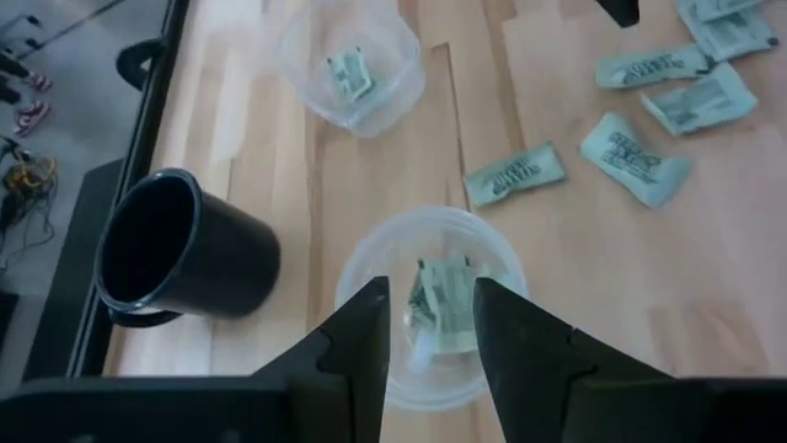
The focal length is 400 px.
Would the black cup have to move rightward in the image to sit directly above or below the stray packet seen at [652, 174]?
Answer:
Yes
If the black cup is going to bump into the stray packet seen at [652, 174] by moving sideways, it has to move which way in the picture, right or left?
Answer:
Right
